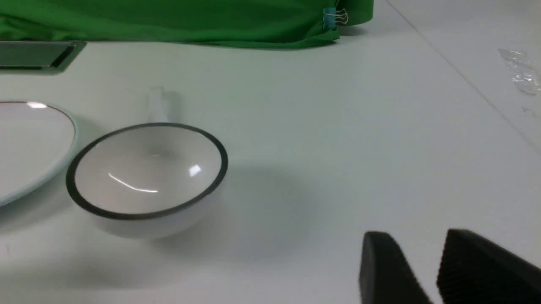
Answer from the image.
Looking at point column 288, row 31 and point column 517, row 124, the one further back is point column 288, row 31.
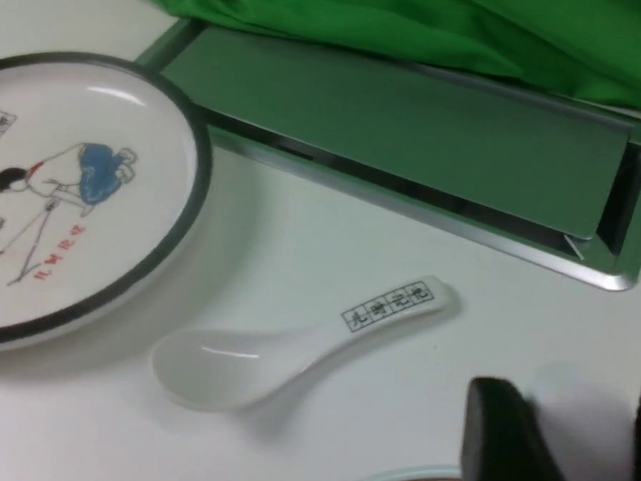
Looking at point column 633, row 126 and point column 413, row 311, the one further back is point column 633, row 126.
